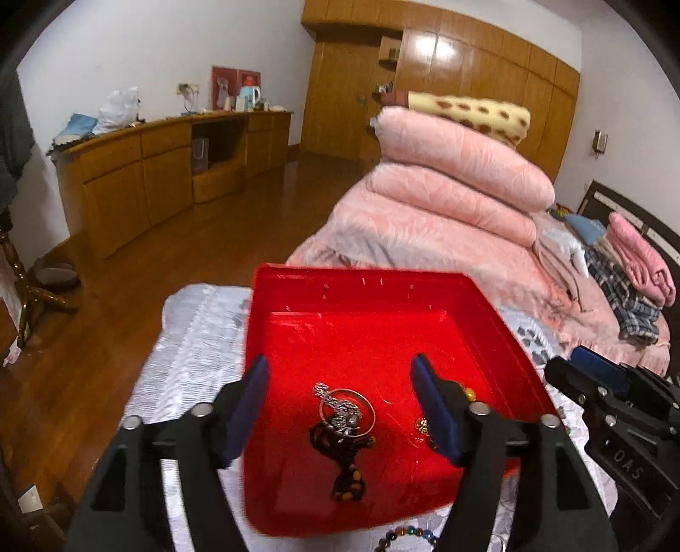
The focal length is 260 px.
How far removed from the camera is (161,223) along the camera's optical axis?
50.68 inches

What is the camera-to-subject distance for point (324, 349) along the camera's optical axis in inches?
10.38

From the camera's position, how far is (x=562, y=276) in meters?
0.62

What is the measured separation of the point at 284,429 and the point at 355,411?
2.40 inches

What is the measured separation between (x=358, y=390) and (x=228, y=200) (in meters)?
1.80

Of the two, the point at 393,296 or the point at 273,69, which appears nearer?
the point at 393,296

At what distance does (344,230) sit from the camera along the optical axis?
0.67 m

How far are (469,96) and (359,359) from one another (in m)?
3.21

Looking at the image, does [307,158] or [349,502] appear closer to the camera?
[349,502]

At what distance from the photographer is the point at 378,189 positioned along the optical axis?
80.1 cm

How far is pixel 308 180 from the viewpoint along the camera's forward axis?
2250mm

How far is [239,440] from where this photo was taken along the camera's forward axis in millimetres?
72

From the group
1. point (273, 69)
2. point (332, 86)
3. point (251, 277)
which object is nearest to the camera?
point (251, 277)

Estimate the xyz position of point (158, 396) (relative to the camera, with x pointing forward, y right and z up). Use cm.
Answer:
(17.8, -16.3, -9.6)

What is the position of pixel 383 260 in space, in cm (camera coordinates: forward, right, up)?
(68.0, 11.5, 7.5)

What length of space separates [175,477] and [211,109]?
8.116 feet

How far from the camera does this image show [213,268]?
1090mm
